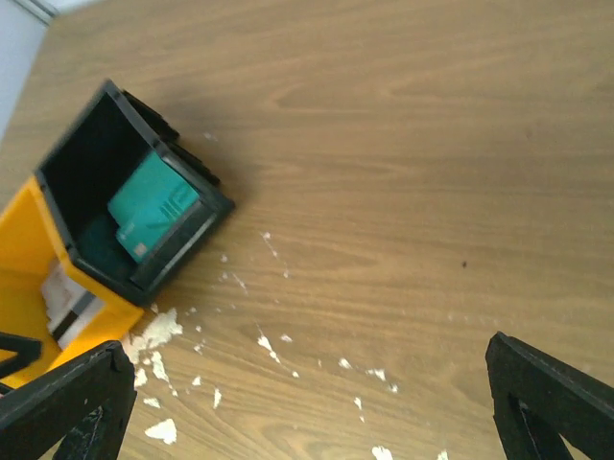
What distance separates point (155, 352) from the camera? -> 33.3 centimeters
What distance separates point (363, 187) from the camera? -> 28.9 centimeters
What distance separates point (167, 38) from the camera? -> 47.1 centimeters
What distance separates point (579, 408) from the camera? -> 6.3 centimeters
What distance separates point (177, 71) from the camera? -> 44.1 centimeters
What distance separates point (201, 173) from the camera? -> 34.3 centimeters
